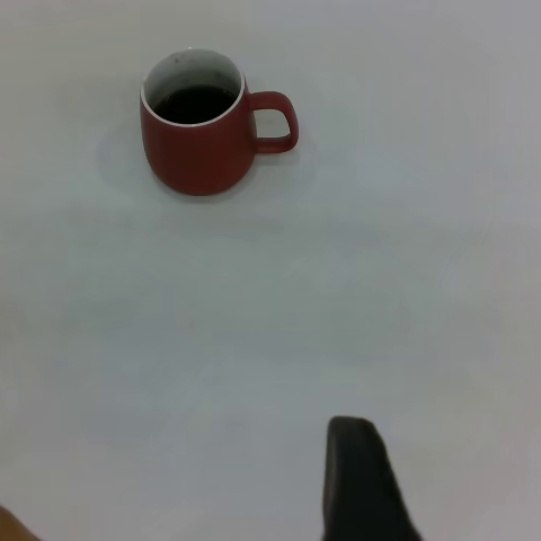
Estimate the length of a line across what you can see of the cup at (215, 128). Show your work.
Physical span ~ 11.1 cm
Opposite edges: (170, 56), (245, 174)
Apparent span = sqrt((245 - 170)**2 + (174 - 56)**2) = 140 px
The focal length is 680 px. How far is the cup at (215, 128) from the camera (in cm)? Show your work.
Depth = focal length * physical span / apparent span = 680 * 11.1 / 140 = 53.9 cm
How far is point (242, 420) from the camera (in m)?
0.483
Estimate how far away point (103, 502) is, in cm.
46.1
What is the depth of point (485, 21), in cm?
65.3
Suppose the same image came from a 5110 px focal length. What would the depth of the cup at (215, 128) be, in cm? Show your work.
Depth = focal length * physical span / apparent span = 5110 * 11.1 / 140 = 405.1 cm
